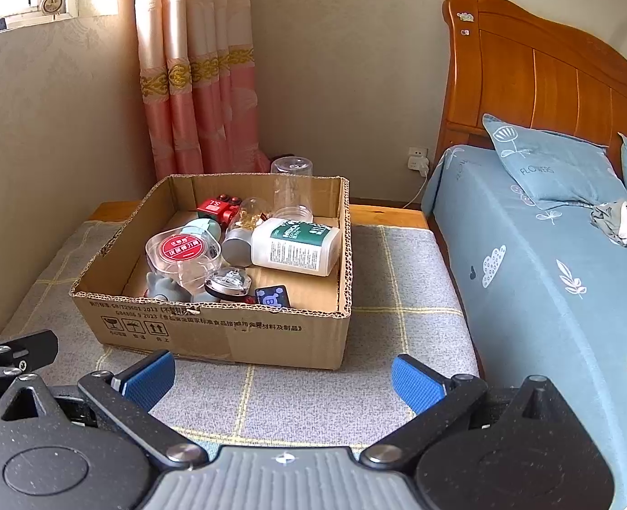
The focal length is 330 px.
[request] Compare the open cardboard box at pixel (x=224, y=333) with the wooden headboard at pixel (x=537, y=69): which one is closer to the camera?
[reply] the open cardboard box
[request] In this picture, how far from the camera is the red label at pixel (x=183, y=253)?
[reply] 31.9 cm
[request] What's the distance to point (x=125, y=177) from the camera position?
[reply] 64.2 cm
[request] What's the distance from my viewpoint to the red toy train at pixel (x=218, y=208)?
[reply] 42.6 cm
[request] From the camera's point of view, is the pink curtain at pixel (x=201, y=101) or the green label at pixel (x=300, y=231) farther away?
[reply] the pink curtain
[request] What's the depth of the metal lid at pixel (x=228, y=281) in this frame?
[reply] 29.6 cm
